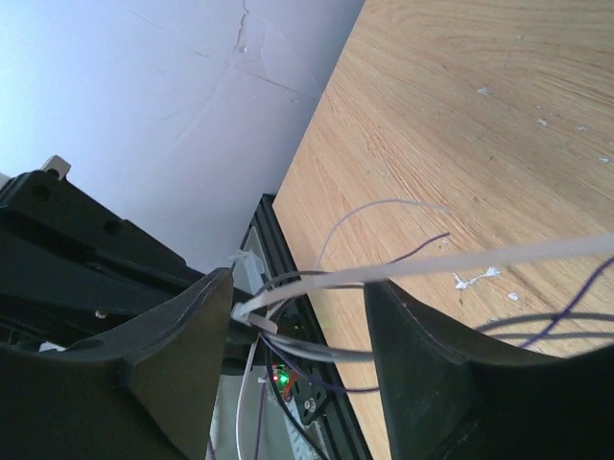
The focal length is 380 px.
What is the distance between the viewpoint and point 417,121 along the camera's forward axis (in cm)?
37.7

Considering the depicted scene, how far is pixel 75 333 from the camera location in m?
0.183

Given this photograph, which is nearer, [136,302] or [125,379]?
[125,379]

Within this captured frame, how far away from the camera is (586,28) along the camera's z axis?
24.7 centimetres

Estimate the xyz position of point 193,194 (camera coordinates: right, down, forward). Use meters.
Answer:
(-0.209, -0.069, 0.679)

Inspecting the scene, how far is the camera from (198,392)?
0.339ft

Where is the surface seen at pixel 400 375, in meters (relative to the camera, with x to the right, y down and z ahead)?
(0.022, 0.035, 0.092)

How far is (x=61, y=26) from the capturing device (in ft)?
1.568

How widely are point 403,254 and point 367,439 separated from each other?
7.17 inches

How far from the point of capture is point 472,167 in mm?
309

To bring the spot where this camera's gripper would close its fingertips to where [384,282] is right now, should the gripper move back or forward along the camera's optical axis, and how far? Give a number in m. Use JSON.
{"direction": "back", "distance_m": 0.024}

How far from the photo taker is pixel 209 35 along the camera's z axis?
21.11 inches

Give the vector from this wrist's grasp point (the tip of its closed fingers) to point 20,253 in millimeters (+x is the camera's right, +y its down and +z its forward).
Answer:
(-112, -9, 3)

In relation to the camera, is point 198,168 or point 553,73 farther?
point 198,168

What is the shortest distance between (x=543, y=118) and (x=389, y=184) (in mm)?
161

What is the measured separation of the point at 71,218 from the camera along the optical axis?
0.168 m

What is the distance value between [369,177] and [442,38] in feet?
0.512

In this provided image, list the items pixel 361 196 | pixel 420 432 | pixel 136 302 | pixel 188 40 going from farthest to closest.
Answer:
1. pixel 188 40
2. pixel 361 196
3. pixel 136 302
4. pixel 420 432

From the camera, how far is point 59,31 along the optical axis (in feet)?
1.574

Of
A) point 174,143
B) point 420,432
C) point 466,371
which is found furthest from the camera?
point 174,143

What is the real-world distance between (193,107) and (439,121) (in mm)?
397

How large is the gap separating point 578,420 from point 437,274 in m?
0.299

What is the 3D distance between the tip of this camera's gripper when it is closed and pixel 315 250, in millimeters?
366

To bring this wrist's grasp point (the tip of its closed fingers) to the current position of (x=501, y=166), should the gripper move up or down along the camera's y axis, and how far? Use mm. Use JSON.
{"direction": "up", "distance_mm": 68}

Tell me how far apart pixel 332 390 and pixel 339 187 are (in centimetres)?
24.5

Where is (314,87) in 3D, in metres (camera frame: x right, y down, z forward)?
(0.009, -0.240, 0.623)
